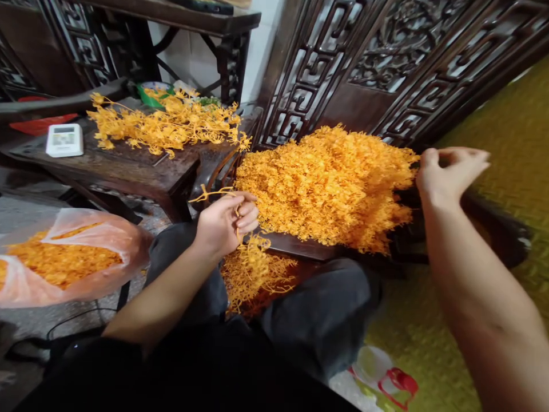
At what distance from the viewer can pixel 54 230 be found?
1.354ft

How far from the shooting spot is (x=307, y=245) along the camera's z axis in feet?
1.770

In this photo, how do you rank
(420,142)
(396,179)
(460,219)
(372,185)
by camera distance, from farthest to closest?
(420,142) > (396,179) > (372,185) > (460,219)

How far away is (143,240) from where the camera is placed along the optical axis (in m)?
0.555

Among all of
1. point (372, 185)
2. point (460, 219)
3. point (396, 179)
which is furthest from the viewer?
point (396, 179)

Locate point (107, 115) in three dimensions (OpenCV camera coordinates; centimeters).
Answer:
(-35.7, -25.6, 33.5)

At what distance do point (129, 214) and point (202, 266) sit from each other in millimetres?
686

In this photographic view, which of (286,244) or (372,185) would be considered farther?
(286,244)

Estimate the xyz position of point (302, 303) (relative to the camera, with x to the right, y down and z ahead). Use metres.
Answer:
(0.060, 0.297, 0.429)

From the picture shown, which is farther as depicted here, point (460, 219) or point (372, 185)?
point (372, 185)

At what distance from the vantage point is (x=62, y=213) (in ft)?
1.420

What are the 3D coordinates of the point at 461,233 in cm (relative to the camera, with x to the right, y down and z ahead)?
(28.2, 5.7, 32.3)

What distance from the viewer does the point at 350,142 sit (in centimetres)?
47.7

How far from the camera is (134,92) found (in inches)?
18.28

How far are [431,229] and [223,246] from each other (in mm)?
352

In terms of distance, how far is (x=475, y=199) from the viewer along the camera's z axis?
1.592 feet

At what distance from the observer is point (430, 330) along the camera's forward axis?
21.04 inches

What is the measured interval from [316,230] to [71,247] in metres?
0.682

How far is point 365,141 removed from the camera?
0.486 m

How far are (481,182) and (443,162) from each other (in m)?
0.279

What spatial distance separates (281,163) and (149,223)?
70.0cm

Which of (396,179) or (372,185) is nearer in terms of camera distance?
(372,185)

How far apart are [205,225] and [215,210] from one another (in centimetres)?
2.8
